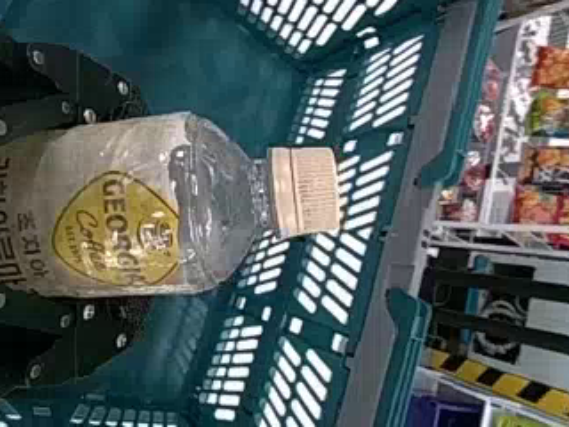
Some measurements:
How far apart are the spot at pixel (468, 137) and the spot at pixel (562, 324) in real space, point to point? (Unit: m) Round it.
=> 1.84 meters
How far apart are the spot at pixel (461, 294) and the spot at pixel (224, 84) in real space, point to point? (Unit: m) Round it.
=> 1.91 meters
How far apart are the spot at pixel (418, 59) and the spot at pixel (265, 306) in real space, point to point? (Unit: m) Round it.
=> 0.26 meters
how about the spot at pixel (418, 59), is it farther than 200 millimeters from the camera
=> yes
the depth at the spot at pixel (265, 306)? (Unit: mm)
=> 372 millimeters
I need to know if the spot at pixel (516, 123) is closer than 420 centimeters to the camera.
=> yes
